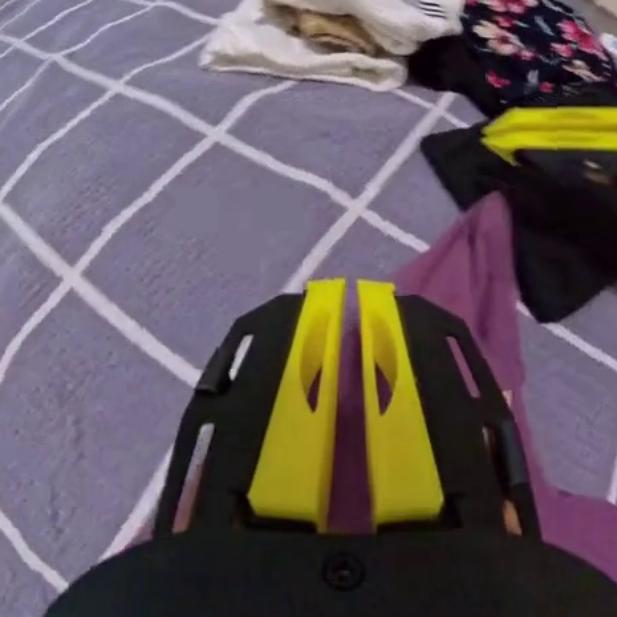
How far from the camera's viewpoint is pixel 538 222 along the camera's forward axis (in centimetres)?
30.4

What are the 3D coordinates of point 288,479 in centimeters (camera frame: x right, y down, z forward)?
(-0.4, 3.3, 6.9)

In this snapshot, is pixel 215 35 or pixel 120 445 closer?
pixel 120 445

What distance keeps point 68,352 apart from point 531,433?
368 mm

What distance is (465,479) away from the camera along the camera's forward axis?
6.4cm

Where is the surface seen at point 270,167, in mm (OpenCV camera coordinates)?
(-38, -131, 334)

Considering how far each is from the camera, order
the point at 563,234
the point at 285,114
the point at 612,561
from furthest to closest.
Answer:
1. the point at 285,114
2. the point at 563,234
3. the point at 612,561

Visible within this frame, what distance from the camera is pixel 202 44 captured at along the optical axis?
411mm

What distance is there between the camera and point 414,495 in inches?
2.52

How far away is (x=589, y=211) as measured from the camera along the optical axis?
0.30 metres

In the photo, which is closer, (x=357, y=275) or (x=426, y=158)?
(x=357, y=275)

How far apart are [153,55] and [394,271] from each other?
426mm

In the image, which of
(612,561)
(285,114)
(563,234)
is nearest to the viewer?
(612,561)

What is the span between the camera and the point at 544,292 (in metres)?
0.29

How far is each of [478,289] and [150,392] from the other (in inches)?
10.47

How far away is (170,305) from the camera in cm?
28.3

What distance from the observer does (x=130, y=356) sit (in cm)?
26.8

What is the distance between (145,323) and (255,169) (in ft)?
0.56

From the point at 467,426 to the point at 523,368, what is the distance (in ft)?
0.76

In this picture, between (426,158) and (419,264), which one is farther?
(426,158)

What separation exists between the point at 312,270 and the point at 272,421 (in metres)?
0.22

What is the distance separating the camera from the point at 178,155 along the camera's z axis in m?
0.34

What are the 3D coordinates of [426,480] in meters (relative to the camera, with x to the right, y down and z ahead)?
(0.022, 0.034, 0.066)
